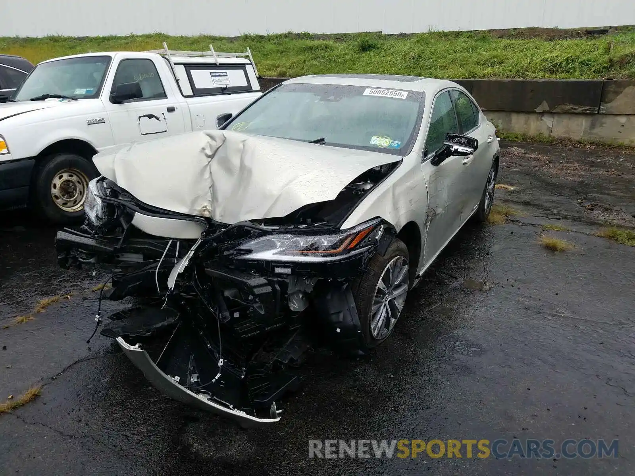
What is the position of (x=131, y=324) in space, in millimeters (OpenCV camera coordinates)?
(-1157, 541, 2977)

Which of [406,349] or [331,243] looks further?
[406,349]

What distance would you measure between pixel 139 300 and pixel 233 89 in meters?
4.88

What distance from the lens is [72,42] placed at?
65.0ft

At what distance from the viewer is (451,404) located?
2938 mm

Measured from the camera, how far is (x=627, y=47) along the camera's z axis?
36.2ft

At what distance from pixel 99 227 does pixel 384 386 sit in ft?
7.03

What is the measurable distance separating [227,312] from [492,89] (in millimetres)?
10320

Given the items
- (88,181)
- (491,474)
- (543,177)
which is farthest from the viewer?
(543,177)

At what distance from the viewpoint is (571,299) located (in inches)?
167

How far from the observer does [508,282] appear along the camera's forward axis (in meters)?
4.54

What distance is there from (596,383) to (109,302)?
371 centimetres

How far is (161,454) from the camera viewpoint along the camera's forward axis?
8.22ft

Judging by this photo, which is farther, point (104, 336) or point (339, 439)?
point (104, 336)

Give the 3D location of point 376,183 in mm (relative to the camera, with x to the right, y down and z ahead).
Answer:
(393, -367, 3184)

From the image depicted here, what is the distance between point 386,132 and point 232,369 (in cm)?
222

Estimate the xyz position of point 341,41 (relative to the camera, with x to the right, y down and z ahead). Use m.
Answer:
(0.79, -6.48, 15.74)

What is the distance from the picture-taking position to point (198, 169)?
309 centimetres

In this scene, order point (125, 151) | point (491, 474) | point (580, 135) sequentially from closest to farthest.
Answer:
1. point (491, 474)
2. point (125, 151)
3. point (580, 135)

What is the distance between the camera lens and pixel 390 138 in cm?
378

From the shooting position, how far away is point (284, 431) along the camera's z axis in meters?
2.69

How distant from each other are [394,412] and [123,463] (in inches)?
59.7
